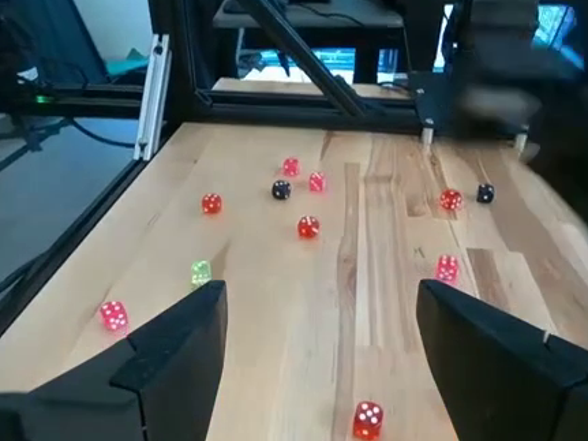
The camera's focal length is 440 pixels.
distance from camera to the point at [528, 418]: 7 centimetres.
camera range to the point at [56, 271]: 33 centimetres.
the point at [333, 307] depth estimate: 30 centimetres.
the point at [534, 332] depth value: 8 centimetres.
